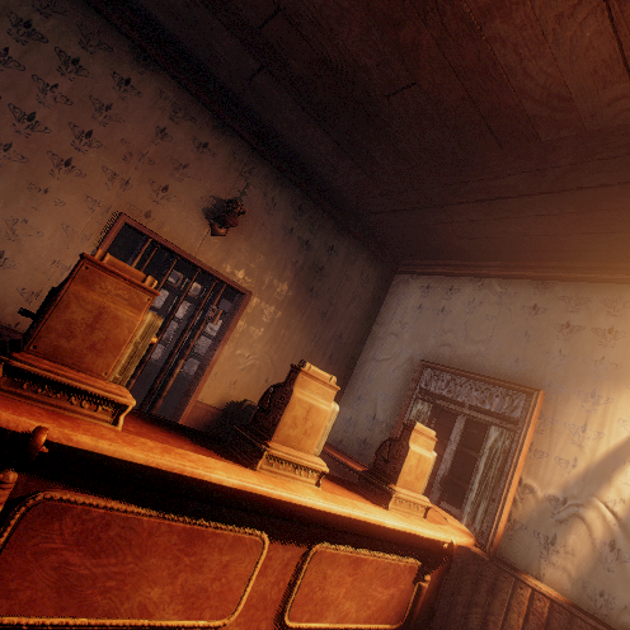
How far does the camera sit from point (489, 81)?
2.77 metres

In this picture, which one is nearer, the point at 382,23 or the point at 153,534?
the point at 153,534

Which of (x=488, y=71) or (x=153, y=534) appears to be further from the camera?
(x=488, y=71)

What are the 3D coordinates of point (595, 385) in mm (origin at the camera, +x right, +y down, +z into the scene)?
(2660, 662, 3742)

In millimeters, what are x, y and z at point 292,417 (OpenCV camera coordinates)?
(-115, 555, 2277)

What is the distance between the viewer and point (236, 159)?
473 centimetres

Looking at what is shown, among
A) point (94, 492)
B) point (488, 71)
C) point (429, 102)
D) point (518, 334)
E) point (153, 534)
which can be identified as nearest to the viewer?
point (94, 492)

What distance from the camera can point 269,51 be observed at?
3495 millimetres

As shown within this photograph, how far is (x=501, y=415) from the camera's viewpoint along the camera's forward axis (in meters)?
5.78

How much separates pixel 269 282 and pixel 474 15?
3499 millimetres

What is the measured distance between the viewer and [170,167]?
432 cm

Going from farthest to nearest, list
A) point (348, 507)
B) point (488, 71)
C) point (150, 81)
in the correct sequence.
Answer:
point (150, 81)
point (488, 71)
point (348, 507)

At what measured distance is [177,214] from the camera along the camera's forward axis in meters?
4.42

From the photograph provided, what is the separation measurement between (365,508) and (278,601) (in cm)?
64

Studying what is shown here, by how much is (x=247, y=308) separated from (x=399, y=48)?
10.5ft

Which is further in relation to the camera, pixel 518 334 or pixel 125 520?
pixel 518 334

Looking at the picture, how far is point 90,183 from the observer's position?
12.9 ft

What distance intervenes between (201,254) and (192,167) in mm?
957

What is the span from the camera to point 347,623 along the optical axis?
2.43 m

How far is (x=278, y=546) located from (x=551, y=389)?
3.22m

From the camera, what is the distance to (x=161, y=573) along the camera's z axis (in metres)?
1.75

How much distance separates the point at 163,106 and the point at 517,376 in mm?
4715

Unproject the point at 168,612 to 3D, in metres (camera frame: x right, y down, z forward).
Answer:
(-0.60, 1.23, 1.79)
